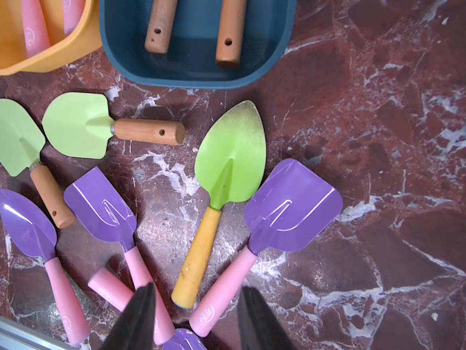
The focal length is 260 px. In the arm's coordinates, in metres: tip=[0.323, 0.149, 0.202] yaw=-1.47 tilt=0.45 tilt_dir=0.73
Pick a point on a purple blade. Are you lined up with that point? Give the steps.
Purple blade: at (295, 203)
Spot straight below the gripper: (246, 181)
Offset right in the picture ≈ 0.049 m
Offset up in the picture ≈ -0.015 m
Picture right, in the arm's axes = (cos(yaw), sin(yaw)) = (cos(-1.47), sin(-1.47)) = (0.101, -0.995)
Picture up, in the arm's axes = (-sin(yaw), cos(yaw)) = (0.995, 0.101)
Move = offset right × picture right + offset up × picture up = 0.049 × (0.101, -0.995) + (-0.015) × (0.995, 0.101) = (-0.010, -0.050) m
Target = tip + move = (0.323, 0.149) + (-0.010, -0.050) = (0.313, 0.099) m
Distance to move = √((-0.010)² + (-0.050)²) = 0.051 m
Lined up (within 0.02 m)? 0.051 ≥ 0.02, so no
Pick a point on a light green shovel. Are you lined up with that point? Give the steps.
Light green shovel: at (231, 158)
Spot straight below the gripper: (246, 181)
Offset right in the picture ≈ -0.017 m
Offset up in the picture ≈ 0.022 m
Picture right, in the arm's axes = (cos(yaw), sin(yaw)) = (cos(-1.47), sin(-1.47)) = (0.101, -0.995)
Picture up, in the arm's axes = (-sin(yaw), cos(yaw)) = (0.995, 0.101)
Move = offset right × picture right + offset up × picture up = -0.017 × (0.101, -0.995) + 0.022 × (0.995, 0.101) = (0.020, 0.019) m
Target = tip + move = (0.323, 0.149) + (0.020, 0.019) = (0.343, 0.168) m
Distance to move = √(0.020² + 0.019²) = 0.028 m
Lined up (within 0.02 m)? 0.028 ≥ 0.02, so no
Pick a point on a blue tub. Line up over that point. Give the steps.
Blue tub: at (186, 67)
Spot straight below the gripper: (246, 181)
Offset right in the picture ≈ -0.066 m
Offset up in the picture ≈ 0.111 m
Picture right, in the arm's axes = (cos(yaw), sin(yaw)) = (cos(-1.47), sin(-1.47)) = (0.101, -0.995)
Picture up, in the arm's axes = (-sin(yaw), cos(yaw)) = (0.995, 0.101)
Move = offset right × picture right + offset up × picture up = -0.066 × (0.101, -0.995) + 0.111 × (0.995, 0.101) = (0.104, 0.077) m
Target = tip + move = (0.323, 0.149) + (0.104, 0.077) = (0.427, 0.226) m
Distance to move = √(0.104² + 0.077²) = 0.129 m
Lined up already (within 0.02 m)? 0.129 ≥ 0.02, so no
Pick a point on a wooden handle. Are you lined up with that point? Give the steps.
Wooden handle: at (166, 132)
Spot straight below the gripper: (246, 181)
Offset right in the picture ≈ -0.079 m
Offset up in the picture ≈ 0.048 m
Picture right, in the arm's axes = (cos(yaw), sin(yaw)) = (cos(-1.47), sin(-1.47)) = (0.101, -0.995)
Picture up, in the arm's axes = (-sin(yaw), cos(yaw)) = (0.995, 0.101)
Move = offset right × picture right + offset up × picture up = -0.079 × (0.101, -0.995) + 0.048 × (0.995, 0.101) = (0.040, 0.083) m
Target = tip + move = (0.323, 0.149) + (0.040, 0.083) = (0.363, 0.232) m
Distance to move = √(0.040² + 0.083²) = 0.092 m
Lined up (within 0.02 m)? 0.092 ≥ 0.02, so no
